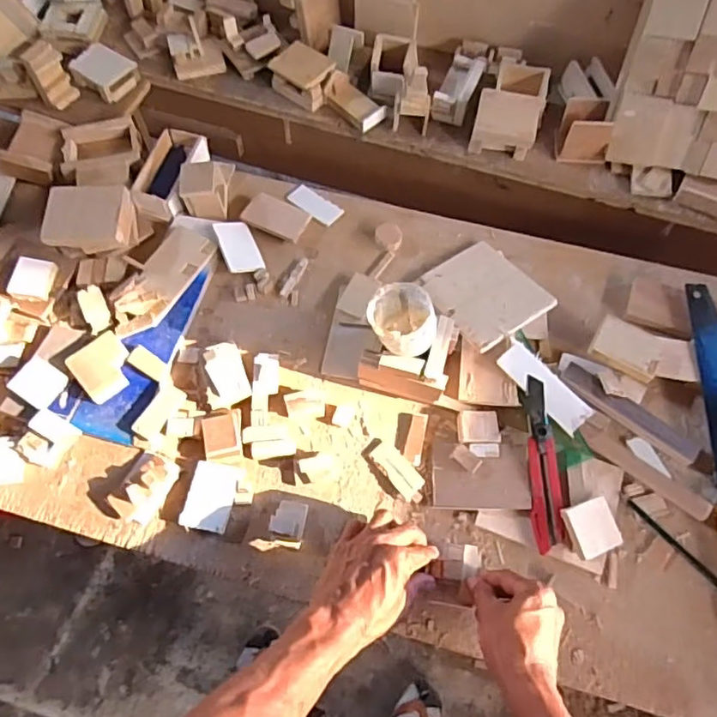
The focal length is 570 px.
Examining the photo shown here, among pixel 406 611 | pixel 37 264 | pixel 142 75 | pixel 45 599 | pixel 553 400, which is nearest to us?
pixel 406 611

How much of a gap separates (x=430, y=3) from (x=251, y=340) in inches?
21.83

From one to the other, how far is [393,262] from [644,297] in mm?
323

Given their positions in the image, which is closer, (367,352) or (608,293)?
(367,352)

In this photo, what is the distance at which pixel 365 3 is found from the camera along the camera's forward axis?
2.702 ft

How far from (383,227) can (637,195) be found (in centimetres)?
34.9

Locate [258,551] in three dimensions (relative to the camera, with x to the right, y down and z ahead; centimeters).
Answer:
(-10.8, 20.8, 61.5)

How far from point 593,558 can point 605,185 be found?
49.8 cm

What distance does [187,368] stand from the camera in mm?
703

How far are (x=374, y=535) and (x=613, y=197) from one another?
1.864ft

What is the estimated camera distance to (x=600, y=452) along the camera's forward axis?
645 mm

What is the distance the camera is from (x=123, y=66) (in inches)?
33.84

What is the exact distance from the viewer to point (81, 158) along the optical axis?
0.811 meters

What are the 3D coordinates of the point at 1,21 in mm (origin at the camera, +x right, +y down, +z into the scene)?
(-523, -492, 836)

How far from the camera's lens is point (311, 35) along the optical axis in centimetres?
84.5

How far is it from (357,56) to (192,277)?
16.16 inches

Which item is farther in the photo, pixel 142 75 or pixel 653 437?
pixel 142 75

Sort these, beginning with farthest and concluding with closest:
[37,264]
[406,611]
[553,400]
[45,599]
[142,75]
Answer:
[45,599], [142,75], [37,264], [553,400], [406,611]

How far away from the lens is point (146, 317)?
0.704 m

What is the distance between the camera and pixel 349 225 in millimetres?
784

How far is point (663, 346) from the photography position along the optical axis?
673 millimetres

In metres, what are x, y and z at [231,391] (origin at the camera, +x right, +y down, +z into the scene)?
(-0.149, 0.039, 0.672)

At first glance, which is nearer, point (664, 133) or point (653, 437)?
point (653, 437)
